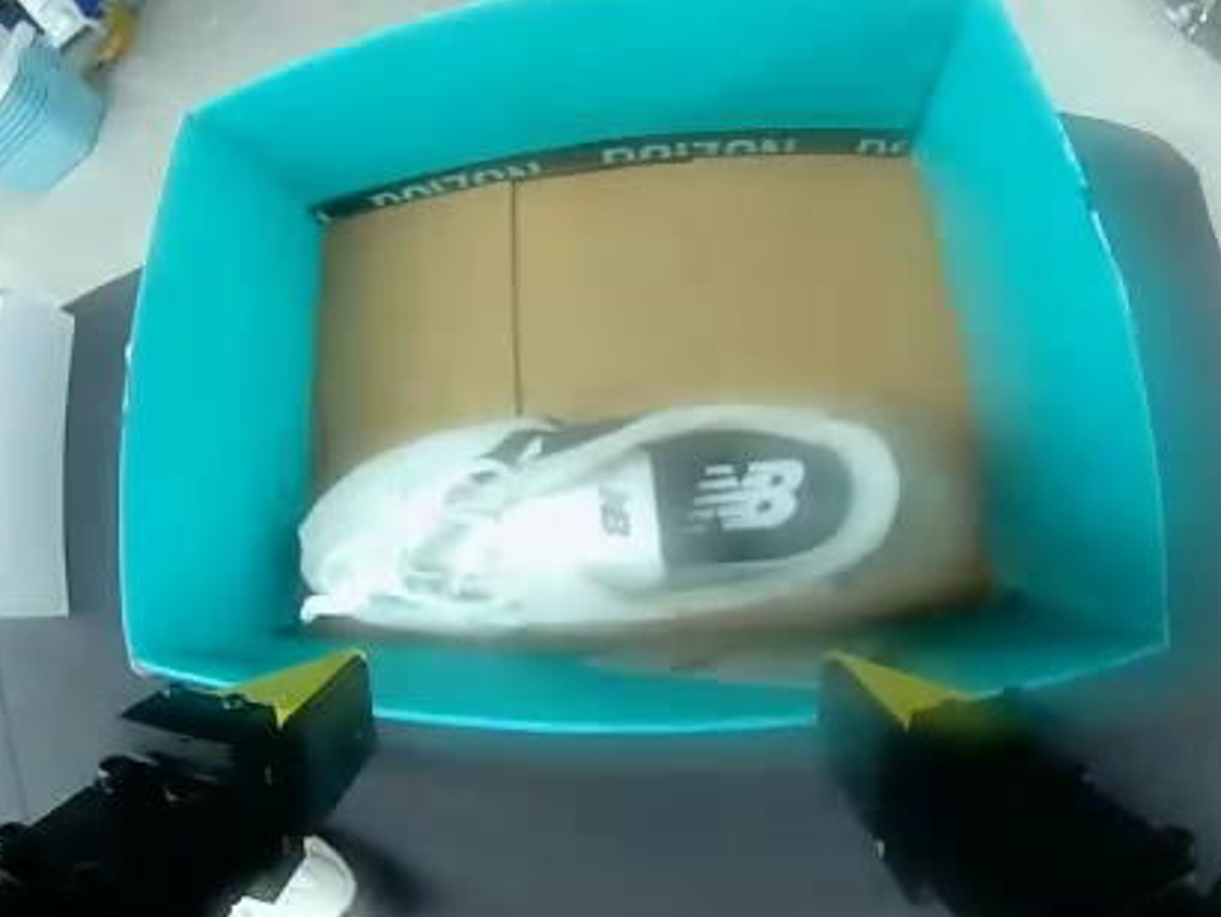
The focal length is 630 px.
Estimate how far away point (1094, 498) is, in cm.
18.9
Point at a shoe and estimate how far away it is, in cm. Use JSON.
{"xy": [513, 525], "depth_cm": 24.4}
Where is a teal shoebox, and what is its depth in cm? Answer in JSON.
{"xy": [838, 55], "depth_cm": 25.4}
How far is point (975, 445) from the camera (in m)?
0.299
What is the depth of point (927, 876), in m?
0.061
